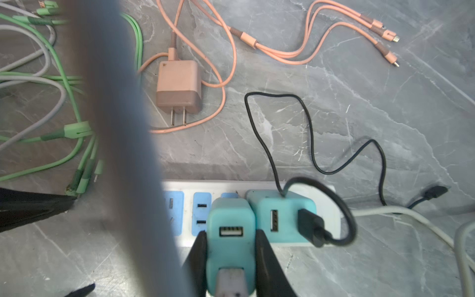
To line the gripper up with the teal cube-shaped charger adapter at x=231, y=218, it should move 0.1 cm to the left and 1.7 cm up.
